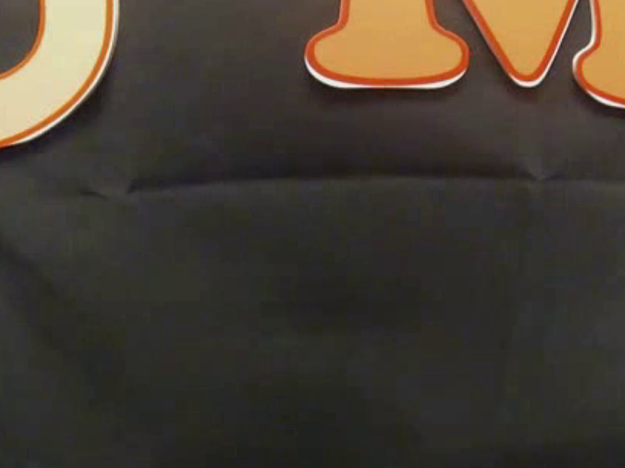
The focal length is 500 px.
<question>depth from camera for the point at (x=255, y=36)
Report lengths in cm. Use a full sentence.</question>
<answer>Looking through the camera, the point at (x=255, y=36) is about 34.0 cm away.</answer>
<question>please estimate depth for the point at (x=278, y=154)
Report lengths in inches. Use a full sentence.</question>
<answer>The point at (x=278, y=154) has a depth from the camera of 14.2 in.</answer>
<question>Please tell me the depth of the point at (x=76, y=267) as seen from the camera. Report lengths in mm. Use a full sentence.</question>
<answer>Measured from the camera, the point at (x=76, y=267) is 388 mm away.</answer>
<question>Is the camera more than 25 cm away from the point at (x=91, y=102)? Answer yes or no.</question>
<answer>Yes.</answer>
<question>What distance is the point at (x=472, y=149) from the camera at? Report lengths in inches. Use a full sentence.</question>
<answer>Along the camera's viewing axis, the point at (x=472, y=149) is 13.9 in out.</answer>
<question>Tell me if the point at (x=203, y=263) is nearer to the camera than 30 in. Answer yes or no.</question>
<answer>Yes.</answer>
